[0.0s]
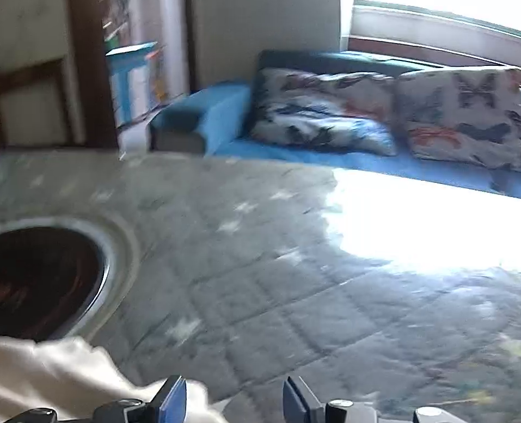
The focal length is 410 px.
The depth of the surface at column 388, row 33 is 2.31 m.
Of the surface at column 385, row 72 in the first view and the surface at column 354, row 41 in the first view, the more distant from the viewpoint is the surface at column 354, row 41 in the first view.
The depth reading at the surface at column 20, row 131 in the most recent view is 2.42 m.
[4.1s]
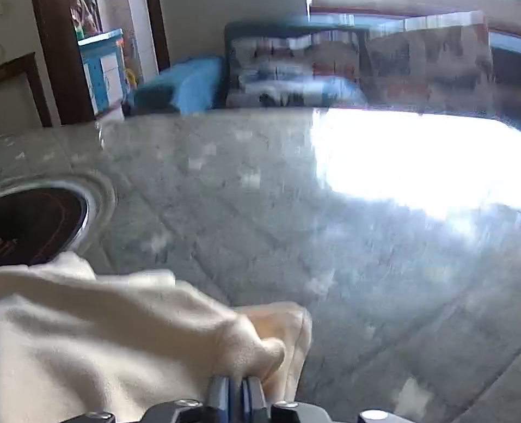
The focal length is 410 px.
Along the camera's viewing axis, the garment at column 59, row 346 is 0.18 m out.
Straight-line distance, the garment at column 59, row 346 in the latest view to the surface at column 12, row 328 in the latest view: 0.04 m.
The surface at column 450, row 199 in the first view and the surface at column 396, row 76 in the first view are 1.51 m apart.
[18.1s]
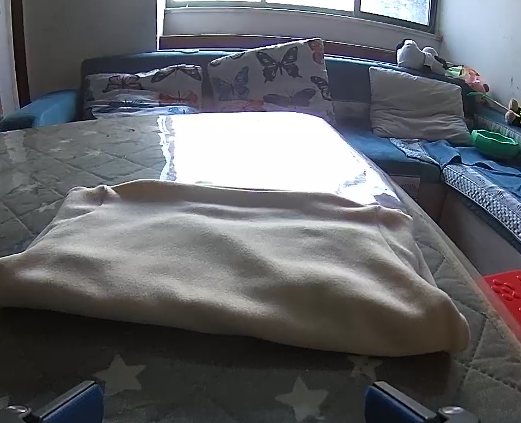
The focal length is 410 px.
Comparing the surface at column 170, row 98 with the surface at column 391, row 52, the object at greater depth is the surface at column 391, row 52.
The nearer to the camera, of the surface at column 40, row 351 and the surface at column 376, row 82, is the surface at column 40, row 351.
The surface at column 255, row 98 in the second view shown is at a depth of 1.66 m.
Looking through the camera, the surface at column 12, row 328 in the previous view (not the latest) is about 0.19 m away.
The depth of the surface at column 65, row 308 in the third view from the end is 0.28 m.
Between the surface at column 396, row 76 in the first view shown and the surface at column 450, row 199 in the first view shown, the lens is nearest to the surface at column 450, row 199 in the first view shown.
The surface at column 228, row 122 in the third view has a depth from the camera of 0.64 m.
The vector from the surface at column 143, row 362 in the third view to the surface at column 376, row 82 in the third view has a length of 2.23 m.
